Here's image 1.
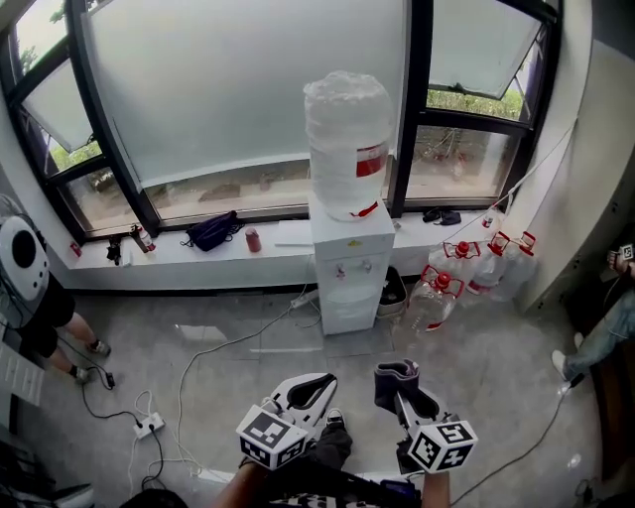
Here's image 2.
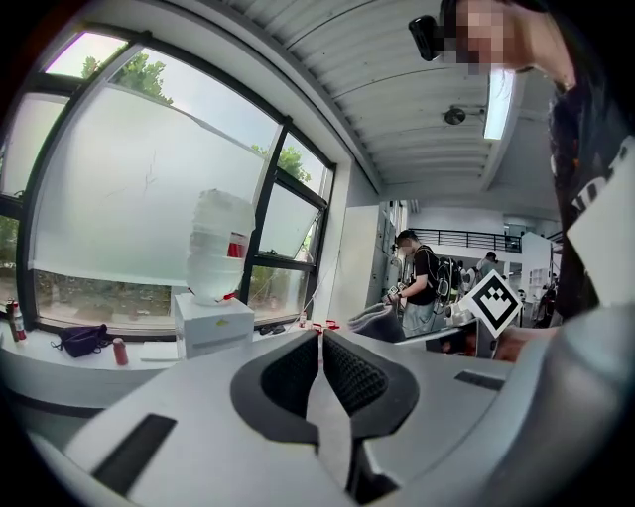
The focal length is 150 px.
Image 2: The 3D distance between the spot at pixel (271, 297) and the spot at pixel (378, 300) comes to 4.4ft.
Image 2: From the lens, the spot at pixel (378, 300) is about 6.1ft away.
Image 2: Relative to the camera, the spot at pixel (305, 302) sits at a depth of 6.3ft.
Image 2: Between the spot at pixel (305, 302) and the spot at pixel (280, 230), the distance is 3.3ft.
